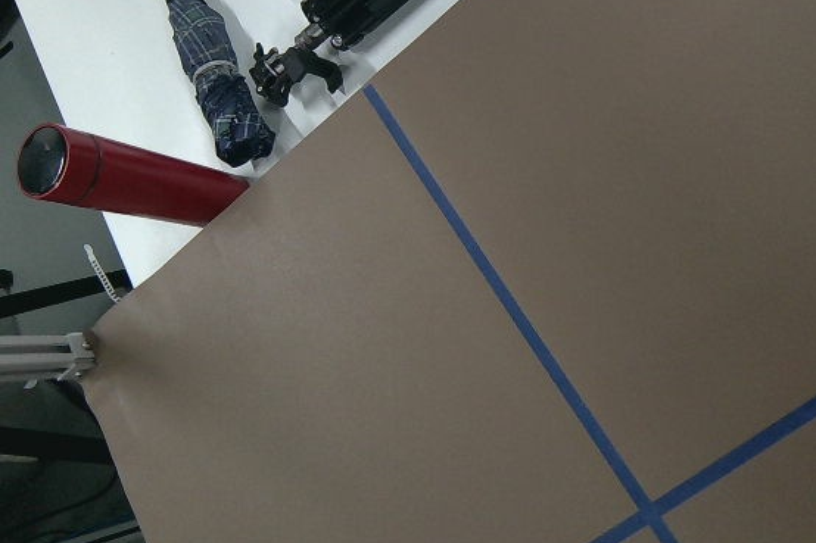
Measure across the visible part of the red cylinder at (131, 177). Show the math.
Actual size ≈ 6.0 cm
Edges: (123, 213), (139, 148)
Apparent size = √((139 − 123)² + (213 − 148)²) = 67 px
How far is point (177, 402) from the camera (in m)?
0.62
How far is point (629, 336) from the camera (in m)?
0.48
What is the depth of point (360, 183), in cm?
58.8
